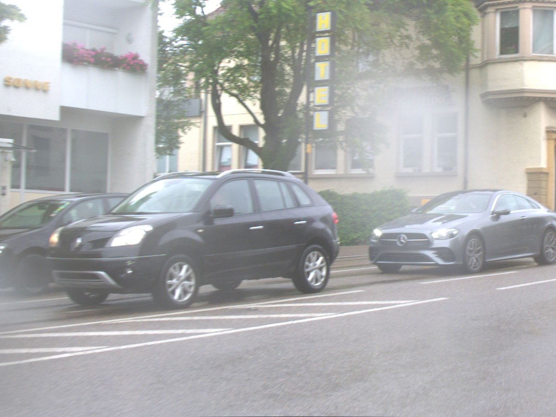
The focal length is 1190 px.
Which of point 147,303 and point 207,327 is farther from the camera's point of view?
point 147,303

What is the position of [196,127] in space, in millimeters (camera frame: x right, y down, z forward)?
(-3299, -3244, 48219)

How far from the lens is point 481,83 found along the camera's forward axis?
39.7 m

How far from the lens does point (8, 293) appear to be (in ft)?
56.2

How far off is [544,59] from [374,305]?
83.4 ft

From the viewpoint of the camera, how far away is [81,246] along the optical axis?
556 inches

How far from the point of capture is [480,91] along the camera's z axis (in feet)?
130

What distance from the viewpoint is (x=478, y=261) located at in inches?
780

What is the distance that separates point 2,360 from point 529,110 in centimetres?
3105

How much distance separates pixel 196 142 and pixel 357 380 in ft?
130

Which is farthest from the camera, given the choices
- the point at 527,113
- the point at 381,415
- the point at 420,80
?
the point at 420,80

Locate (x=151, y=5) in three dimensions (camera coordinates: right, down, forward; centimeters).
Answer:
(-354, -563, 3325)

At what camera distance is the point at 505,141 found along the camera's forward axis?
128ft

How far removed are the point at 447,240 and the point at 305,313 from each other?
669cm

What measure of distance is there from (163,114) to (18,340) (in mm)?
22476

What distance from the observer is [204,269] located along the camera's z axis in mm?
14510

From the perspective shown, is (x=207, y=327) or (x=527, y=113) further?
(x=527, y=113)

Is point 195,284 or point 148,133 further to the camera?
point 148,133

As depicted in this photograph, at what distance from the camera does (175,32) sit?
38207 mm

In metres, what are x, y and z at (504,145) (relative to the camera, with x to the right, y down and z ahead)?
(7.46, -2.08, 39.15)

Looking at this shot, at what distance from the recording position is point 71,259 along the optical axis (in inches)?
556

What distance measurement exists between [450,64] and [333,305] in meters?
24.6

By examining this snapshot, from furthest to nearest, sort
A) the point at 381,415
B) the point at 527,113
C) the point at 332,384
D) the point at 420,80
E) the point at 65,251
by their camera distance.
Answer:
the point at 420,80, the point at 527,113, the point at 65,251, the point at 332,384, the point at 381,415
